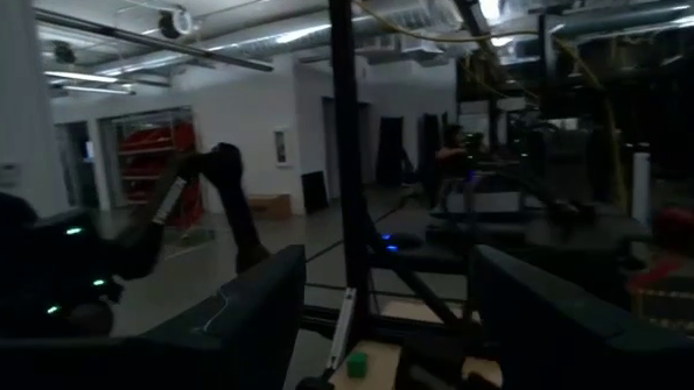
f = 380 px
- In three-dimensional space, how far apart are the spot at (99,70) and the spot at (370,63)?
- About 3.83 m.
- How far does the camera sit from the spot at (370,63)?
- Estimated at 5.60 m.
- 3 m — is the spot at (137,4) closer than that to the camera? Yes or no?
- no
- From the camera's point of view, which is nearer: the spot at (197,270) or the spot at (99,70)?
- The spot at (197,270) is nearer.
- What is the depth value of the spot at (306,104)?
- It's roughly 5.81 m from the lens.
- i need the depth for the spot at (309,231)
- 4.94 m from the camera.
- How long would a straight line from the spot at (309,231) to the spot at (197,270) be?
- roughly 1.51 m
